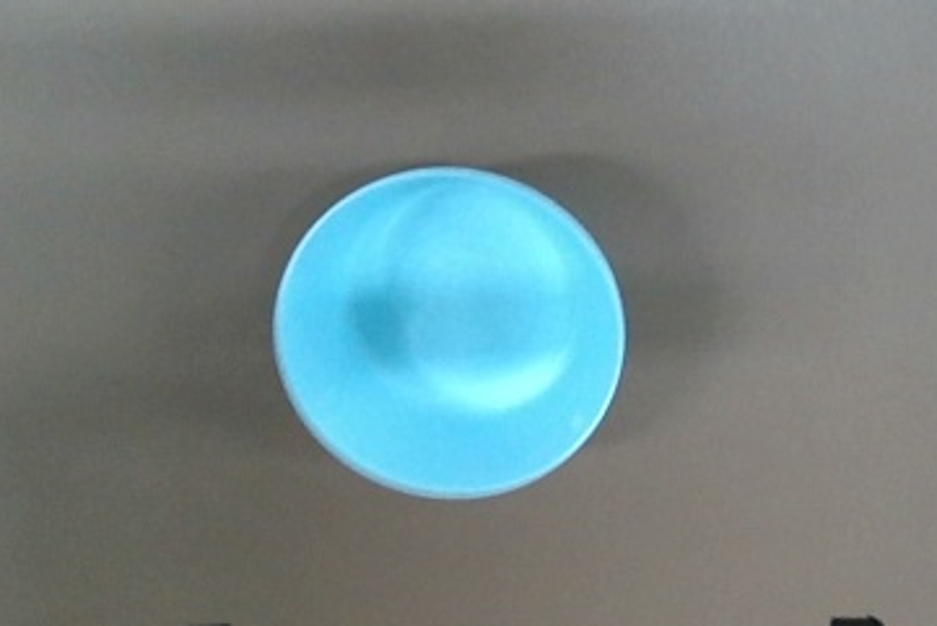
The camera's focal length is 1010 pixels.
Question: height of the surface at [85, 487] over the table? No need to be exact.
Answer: Its height is 0.00 meters.

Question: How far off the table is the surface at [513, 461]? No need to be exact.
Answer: Its height is 0.04 meters.

